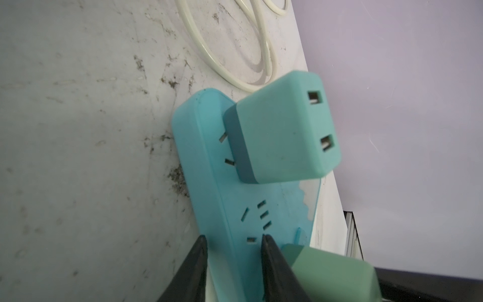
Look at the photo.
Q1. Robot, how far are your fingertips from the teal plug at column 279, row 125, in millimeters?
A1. 67

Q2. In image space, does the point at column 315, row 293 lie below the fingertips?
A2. yes

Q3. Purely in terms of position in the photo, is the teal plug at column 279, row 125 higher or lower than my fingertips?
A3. higher

